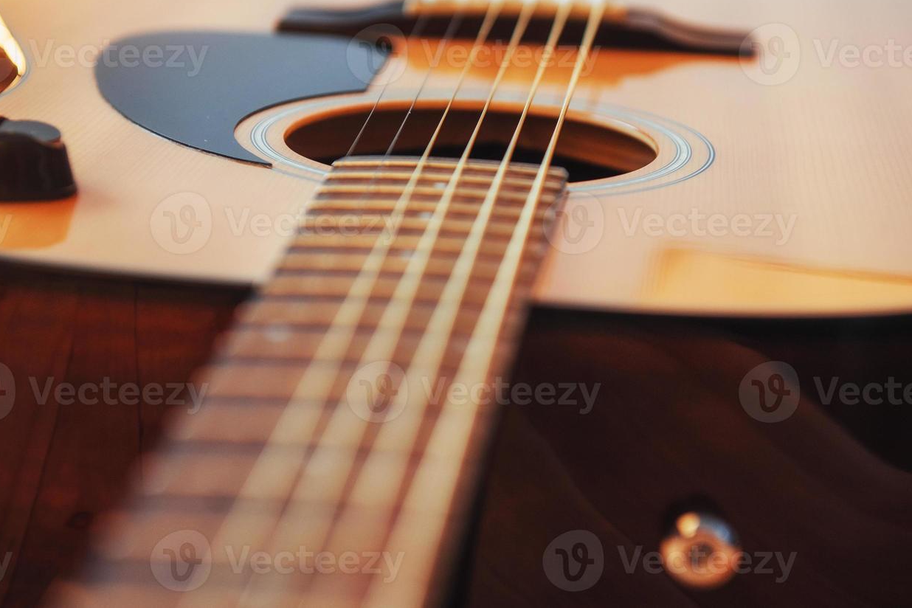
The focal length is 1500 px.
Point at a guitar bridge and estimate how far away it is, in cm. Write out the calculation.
Position in the image: (510, 4)
Edges: (292, 10), (747, 35)
Span in the image = √((747 - 292)² + (35 - 10)²) = 456 px
True span ≈ 15.3 cm
Distance from the camera = focal length × true span / span in the image = 1500 × 15.3 / 456 = 50.3 cm
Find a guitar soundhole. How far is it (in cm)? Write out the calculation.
Position in the image: (491, 142)
Edges: (295, 128), (654, 148)
Span in the image = √((654 - 295)² + (148 - 128)²) = 360 px
True span ≈ 10.1 cm
Distance from the camera = focal length × true span / span in the image = 1500 × 10.1 / 360 = 42.1 cm
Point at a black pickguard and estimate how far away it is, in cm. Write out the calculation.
Position in the image: (226, 79)
Edges: (100, 93), (383, 63)
Span in the image = √((383 - 100)² + (93 - 63)²) = 285 px
True span ≈ 8.2 cm
Distance from the camera = focal length × true span / span in the image = 1500 × 8.2 / 285 = 43.2 cm
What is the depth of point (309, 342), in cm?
29.2
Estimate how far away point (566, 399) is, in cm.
30.1
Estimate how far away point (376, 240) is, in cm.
32.4
